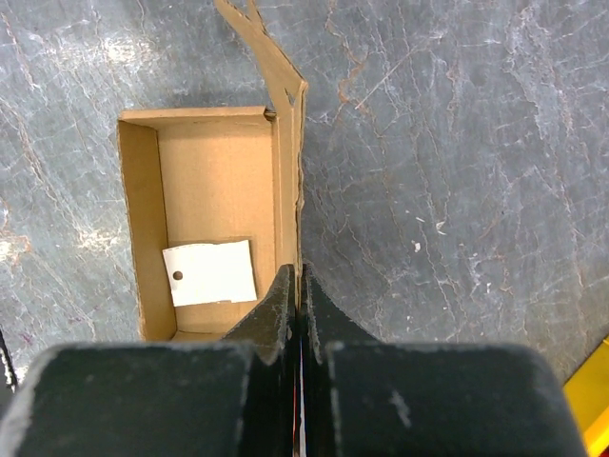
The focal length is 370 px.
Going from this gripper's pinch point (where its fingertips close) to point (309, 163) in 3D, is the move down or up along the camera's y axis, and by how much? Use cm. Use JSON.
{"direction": "up", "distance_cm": 6.9}

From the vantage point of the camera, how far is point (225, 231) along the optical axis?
0.291 m

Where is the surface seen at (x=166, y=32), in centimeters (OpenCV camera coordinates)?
(-9.6, -13.8, 26.0)

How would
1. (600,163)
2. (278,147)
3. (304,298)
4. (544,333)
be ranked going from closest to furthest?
(304,298) < (278,147) < (600,163) < (544,333)

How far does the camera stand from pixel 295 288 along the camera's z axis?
4.61 inches

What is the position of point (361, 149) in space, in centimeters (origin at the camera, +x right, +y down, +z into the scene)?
(4.5, -6.1, 28.7)

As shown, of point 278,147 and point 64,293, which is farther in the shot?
point 64,293

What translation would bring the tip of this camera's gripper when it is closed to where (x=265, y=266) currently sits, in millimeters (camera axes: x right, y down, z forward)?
(-27, 12, 151)

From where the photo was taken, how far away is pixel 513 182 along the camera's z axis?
0.300 metres

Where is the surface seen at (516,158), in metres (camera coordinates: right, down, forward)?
(0.171, -0.056, 0.296)

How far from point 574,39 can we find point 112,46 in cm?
33.8

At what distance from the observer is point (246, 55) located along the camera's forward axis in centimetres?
26.6

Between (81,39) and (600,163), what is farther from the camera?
(600,163)

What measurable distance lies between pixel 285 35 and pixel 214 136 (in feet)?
0.290

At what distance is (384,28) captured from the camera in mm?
267

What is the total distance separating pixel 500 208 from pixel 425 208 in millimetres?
63

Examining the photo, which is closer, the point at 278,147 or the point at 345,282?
the point at 278,147

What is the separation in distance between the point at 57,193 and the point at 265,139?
164 mm

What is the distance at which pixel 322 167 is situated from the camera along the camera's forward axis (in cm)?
28.9

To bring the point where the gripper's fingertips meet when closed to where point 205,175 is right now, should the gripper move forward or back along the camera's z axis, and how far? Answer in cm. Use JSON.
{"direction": "forward", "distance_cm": 13.1}

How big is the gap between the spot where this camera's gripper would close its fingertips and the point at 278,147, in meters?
0.129

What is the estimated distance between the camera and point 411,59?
273 millimetres

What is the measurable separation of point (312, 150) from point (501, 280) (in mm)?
199

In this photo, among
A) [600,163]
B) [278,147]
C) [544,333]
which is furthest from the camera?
[544,333]

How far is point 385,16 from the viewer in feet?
0.871

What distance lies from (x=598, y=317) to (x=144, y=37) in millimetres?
444

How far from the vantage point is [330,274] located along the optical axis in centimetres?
31.0
